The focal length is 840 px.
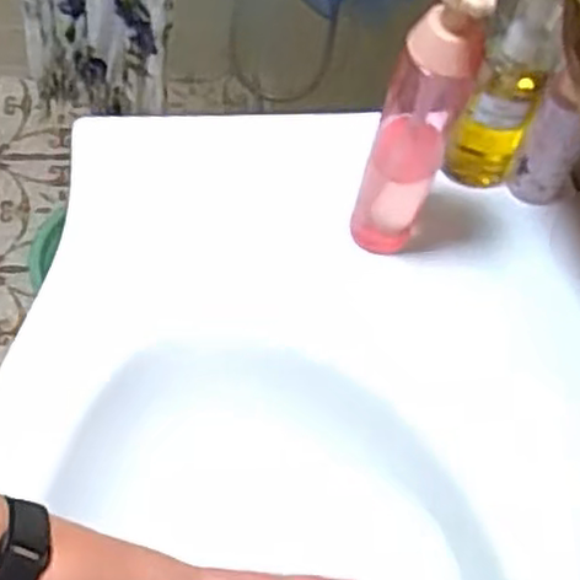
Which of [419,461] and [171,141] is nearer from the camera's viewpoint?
[419,461]

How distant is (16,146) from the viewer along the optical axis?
1951 mm

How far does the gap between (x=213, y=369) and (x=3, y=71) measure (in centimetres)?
167.5

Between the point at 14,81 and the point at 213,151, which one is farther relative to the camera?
the point at 14,81

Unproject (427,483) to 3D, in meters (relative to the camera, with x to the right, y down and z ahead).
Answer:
(0.105, 0.149, 0.646)

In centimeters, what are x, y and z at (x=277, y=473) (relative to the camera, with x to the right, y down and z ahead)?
(-1.0, 14.7, 66.5)

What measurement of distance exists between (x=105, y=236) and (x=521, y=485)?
368 mm

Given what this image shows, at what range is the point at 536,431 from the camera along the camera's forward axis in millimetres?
650

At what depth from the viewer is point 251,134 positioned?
734mm

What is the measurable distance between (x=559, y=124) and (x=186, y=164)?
0.954 ft

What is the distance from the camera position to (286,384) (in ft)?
2.161

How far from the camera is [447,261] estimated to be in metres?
0.704

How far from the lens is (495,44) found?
66.7cm

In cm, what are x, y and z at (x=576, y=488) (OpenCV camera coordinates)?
(21.2, 14.8, 63.6)

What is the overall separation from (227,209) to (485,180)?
225 millimetres

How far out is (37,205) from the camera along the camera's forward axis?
181.9 centimetres

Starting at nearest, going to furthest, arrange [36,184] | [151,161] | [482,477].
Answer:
[482,477], [151,161], [36,184]

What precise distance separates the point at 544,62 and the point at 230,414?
14.37 inches

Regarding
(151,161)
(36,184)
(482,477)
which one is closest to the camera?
(482,477)

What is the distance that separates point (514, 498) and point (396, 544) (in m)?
0.094

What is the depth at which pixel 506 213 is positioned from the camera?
0.737 meters

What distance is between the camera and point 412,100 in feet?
1.860
